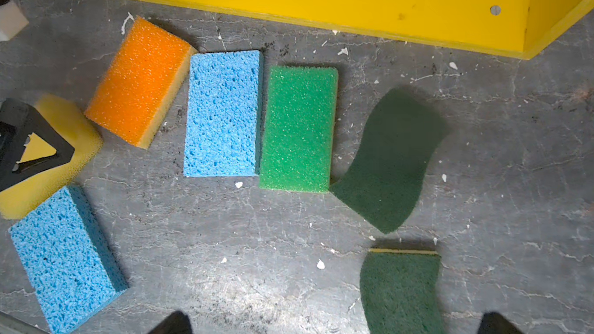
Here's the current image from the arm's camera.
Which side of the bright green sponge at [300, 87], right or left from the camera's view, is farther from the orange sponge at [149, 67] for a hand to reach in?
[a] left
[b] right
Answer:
[b] right
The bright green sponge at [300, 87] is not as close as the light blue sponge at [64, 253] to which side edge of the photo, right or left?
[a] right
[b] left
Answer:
[b] left
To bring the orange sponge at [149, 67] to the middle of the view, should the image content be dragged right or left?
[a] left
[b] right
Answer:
[b] right
